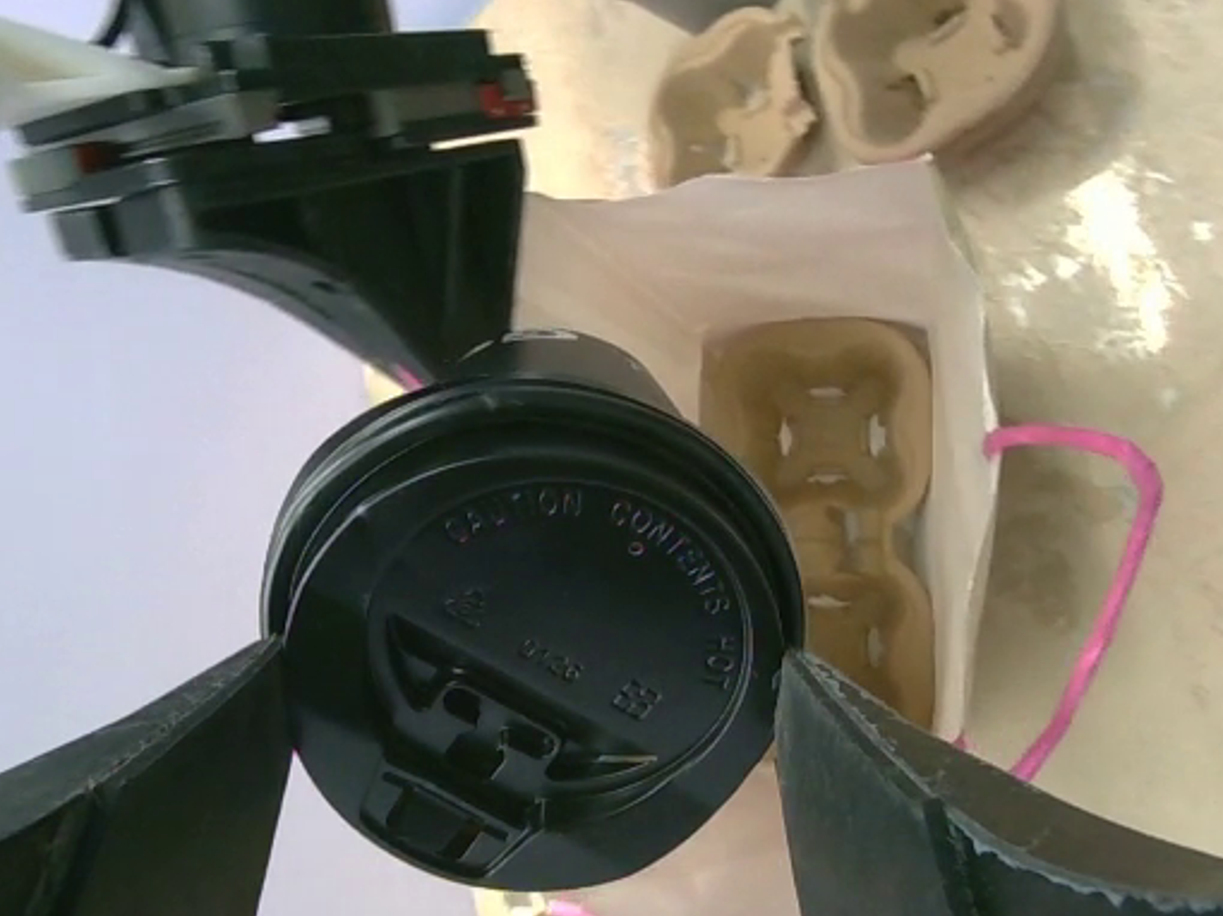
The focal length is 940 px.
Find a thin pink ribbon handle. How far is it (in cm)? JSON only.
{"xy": [1149, 466], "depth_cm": 39.8}
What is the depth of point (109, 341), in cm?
73.9
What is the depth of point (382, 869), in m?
0.72
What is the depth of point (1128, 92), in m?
0.41
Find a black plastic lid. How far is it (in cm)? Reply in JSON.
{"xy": [535, 591], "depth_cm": 13.7}
